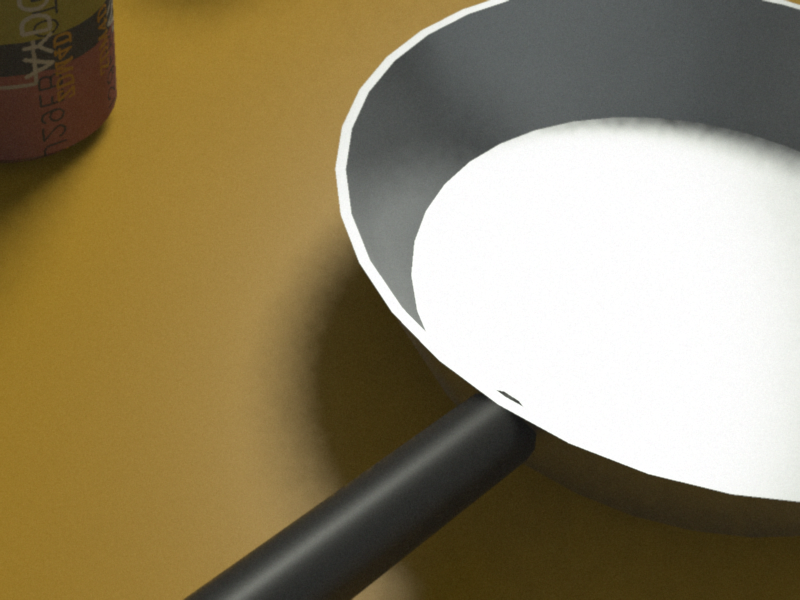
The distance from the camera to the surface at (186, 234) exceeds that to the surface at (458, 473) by 12 centimeters.
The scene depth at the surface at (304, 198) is 51 centimeters.
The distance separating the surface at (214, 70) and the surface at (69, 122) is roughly 7 centimeters.
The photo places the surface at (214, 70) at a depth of 56 centimeters.
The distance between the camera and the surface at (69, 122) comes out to 50 centimeters.
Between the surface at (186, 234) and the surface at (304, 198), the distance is 4 centimeters.
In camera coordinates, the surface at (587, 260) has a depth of 49 centimeters.
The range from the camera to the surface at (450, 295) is 47 centimeters.
